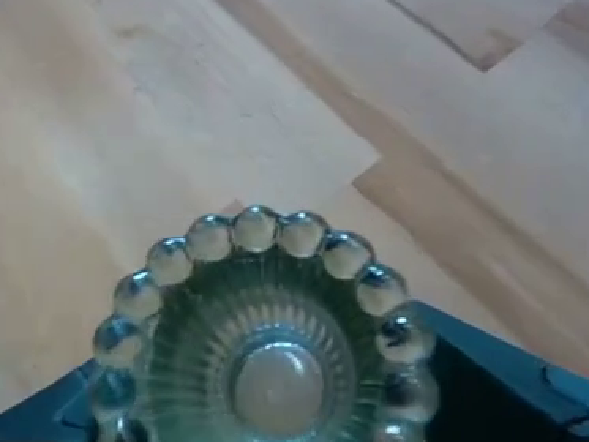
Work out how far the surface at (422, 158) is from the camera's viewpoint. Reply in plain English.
6.5 in, roughly.
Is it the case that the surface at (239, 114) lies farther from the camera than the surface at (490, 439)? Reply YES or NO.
YES.
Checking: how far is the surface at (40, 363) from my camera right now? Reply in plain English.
Estimated at 6.0 in.
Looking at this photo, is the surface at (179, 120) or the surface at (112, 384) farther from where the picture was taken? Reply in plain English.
The surface at (179, 120) is deeper.
